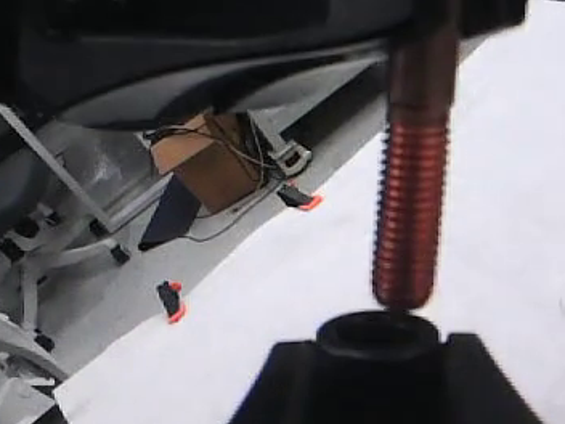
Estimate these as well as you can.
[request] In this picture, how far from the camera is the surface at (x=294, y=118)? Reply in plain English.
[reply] Its depth is about 248.0 cm.
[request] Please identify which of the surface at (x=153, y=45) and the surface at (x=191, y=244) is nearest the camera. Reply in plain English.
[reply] Looks like the surface at (x=153, y=45).
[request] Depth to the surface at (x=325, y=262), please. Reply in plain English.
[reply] I'd estimate 64.4 cm.
